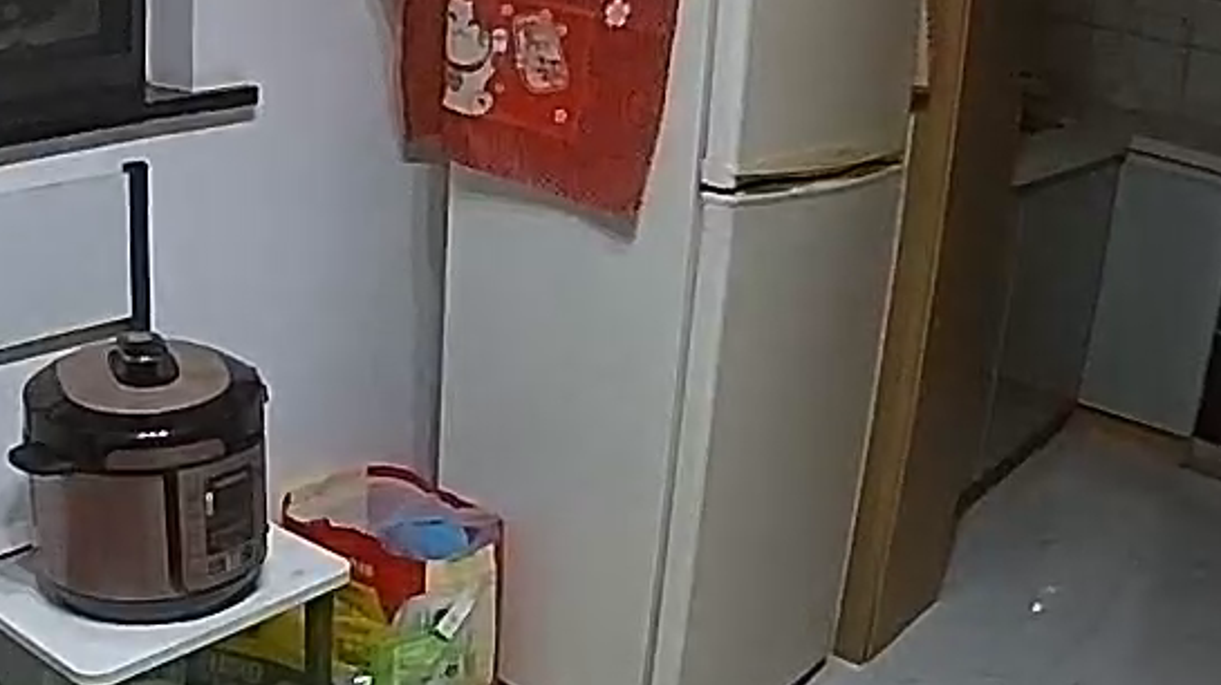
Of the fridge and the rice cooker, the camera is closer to the rice cooker.
